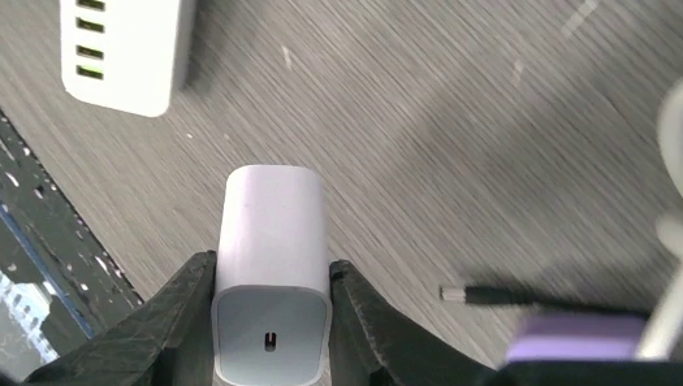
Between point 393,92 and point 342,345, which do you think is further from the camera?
point 393,92

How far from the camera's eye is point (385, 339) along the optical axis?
0.090 metres

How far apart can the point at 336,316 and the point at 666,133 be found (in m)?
0.103

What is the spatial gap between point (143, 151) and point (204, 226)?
0.054m

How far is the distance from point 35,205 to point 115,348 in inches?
12.59

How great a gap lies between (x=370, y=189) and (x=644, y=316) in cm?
11.1

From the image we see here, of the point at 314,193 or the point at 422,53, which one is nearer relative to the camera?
the point at 314,193

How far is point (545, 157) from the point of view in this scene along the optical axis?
8.26 inches

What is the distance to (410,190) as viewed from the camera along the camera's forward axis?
23.6 centimetres

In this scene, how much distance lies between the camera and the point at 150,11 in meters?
0.224

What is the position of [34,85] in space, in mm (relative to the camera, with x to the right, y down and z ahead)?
(-186, -66, 324)

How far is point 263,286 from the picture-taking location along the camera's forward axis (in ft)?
0.409

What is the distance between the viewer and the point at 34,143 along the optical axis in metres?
0.338

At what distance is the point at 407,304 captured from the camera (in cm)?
25.0

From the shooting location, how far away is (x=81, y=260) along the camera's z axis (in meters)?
0.346

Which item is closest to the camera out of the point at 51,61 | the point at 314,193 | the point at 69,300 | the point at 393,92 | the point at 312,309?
the point at 312,309

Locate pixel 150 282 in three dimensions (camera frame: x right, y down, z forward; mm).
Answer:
(-113, 53, 322)
